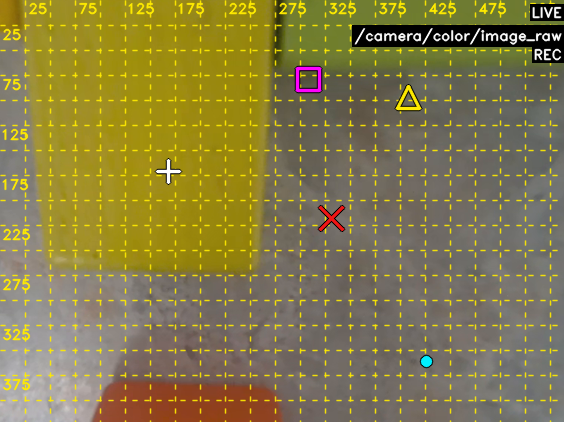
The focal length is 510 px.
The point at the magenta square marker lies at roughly 0.078 m from the camera.
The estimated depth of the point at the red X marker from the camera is 0.084 m.
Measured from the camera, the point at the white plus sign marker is 0.064 m away.
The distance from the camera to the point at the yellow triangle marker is 0.081 m.
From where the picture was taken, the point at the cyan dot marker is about 0.092 m away.
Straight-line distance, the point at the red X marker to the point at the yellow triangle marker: 0.019 m.
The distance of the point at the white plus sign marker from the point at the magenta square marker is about 0.026 m.
